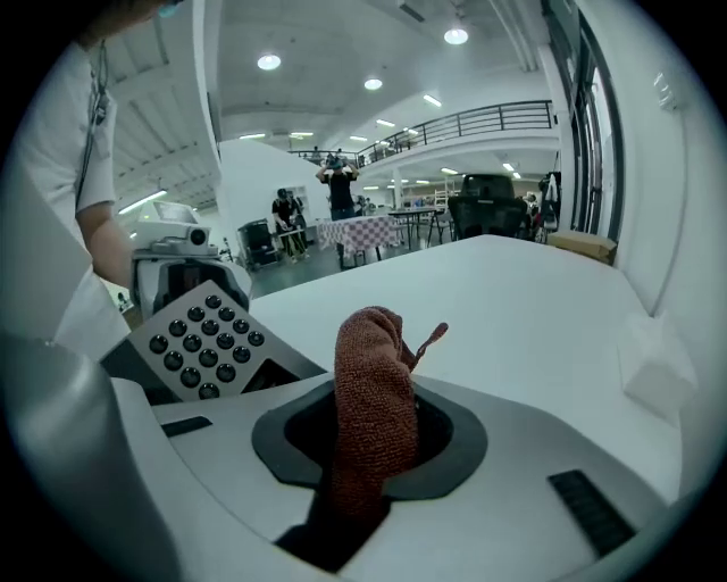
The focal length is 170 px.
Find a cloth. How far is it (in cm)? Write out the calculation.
Pixel: (361, 233)
Opposite edges: (355, 218), (360, 250)
Apparent size = sqrt((360 - 355)**2 + (250 - 218)**2) = 32 px
Real size ~ 34.7 cm
Depth = focal length * real size / apparent size = 170 * 34.7 / 32 = 184.3 cm
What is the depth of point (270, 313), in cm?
27.2
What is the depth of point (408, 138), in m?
4.083
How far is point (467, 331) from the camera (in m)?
0.192
